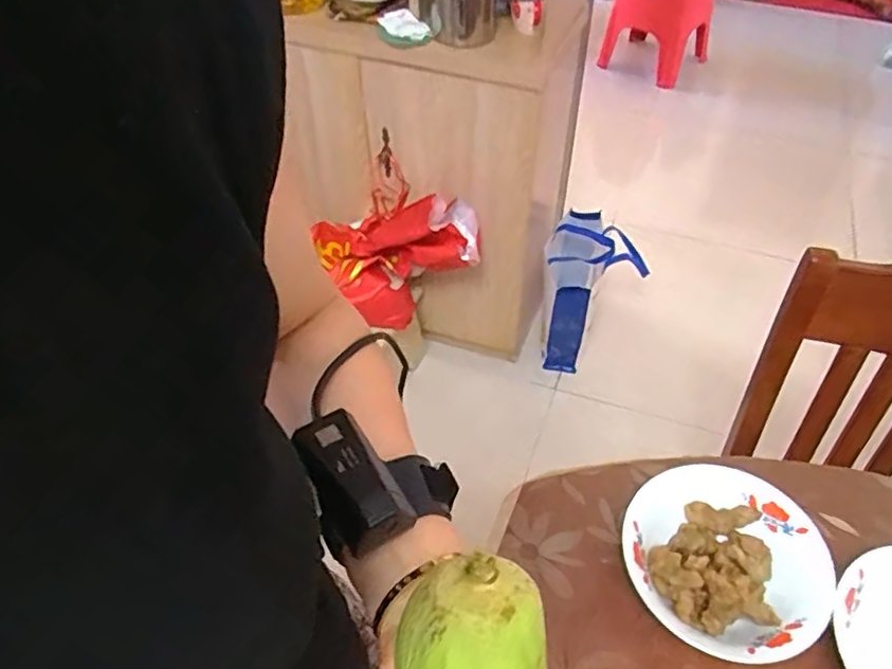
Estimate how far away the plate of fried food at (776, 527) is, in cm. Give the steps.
Edges: (623, 561), (833, 561)
Actual span ≈ 18.1 cm
Span in the image = 833 - 623 = 210 px
Focal length ≈ 640 px
Distance from the camera = focal length * actual span / span in the image = 640 * 18.1 / 210 = 55.2 cm
